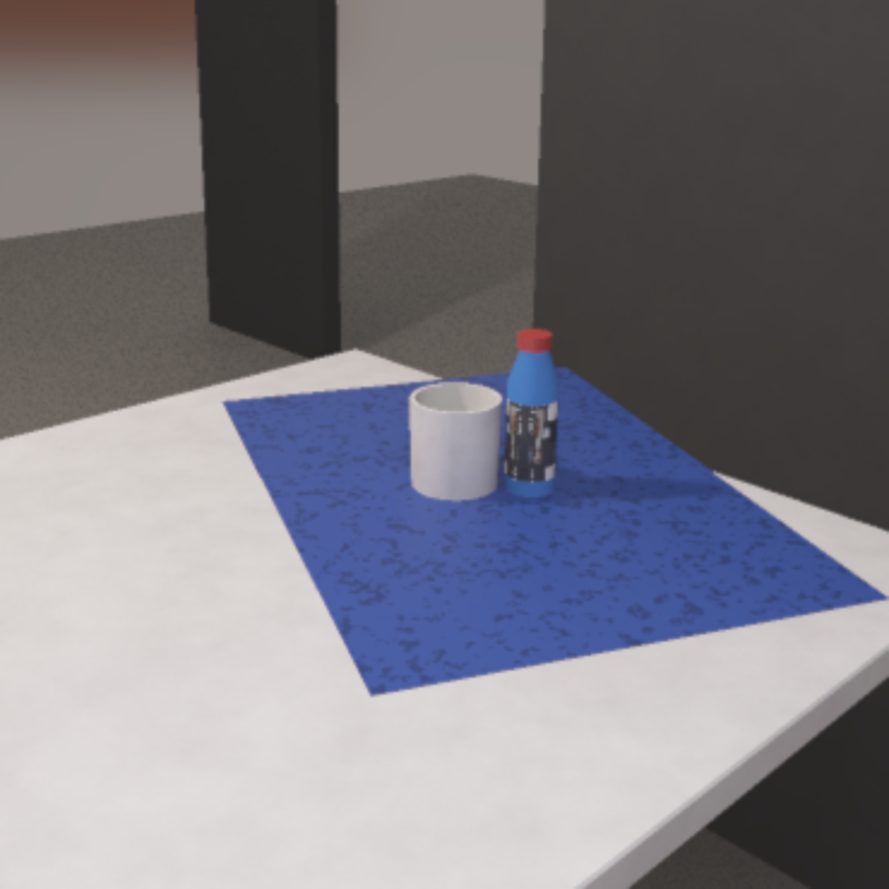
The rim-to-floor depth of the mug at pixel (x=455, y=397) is 8 cm.
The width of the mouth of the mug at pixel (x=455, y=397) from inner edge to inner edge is 8 cm.
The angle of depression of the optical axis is 22 deg.
